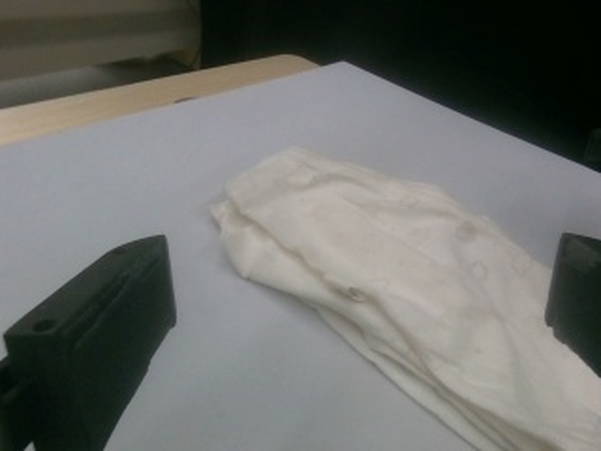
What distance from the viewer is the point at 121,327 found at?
72 millimetres

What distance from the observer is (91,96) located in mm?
435

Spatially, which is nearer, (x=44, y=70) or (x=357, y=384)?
(x=357, y=384)

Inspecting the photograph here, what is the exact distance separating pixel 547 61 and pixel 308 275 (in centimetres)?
52.8

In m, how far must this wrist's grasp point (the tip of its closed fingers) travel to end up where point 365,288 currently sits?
0.12

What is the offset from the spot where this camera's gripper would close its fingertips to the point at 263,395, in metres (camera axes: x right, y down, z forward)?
(-0.032, 0.076, 0.089)

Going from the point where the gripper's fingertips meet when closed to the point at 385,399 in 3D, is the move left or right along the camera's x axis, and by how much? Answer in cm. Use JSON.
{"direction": "right", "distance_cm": 3.0}

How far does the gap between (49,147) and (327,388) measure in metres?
0.28

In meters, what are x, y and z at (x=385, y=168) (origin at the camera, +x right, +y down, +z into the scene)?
(0.082, -0.055, 0.386)

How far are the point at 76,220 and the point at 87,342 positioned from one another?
24.1 centimetres

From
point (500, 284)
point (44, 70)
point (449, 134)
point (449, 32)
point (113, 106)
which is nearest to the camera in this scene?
point (500, 284)

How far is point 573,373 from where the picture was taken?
229 mm

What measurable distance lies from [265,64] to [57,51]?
3.422 feet

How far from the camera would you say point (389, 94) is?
52.7 centimetres

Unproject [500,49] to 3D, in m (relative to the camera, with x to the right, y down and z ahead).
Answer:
(0.302, -0.265, 0.600)

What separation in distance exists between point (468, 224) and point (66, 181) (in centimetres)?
29.0

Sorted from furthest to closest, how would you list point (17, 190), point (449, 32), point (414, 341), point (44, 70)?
point (44, 70), point (449, 32), point (17, 190), point (414, 341)

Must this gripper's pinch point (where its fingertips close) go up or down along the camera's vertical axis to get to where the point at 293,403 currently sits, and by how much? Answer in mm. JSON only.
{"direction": "down", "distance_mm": 80}

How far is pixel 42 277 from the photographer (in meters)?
0.24

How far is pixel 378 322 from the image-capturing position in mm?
225

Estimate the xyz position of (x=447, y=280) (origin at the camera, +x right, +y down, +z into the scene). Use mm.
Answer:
(88, 33, 239)

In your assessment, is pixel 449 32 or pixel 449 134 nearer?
pixel 449 134

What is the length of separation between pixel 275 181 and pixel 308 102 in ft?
0.67

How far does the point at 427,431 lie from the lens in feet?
0.65

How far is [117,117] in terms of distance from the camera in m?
0.38

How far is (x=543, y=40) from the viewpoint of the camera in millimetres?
550

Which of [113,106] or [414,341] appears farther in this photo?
[113,106]
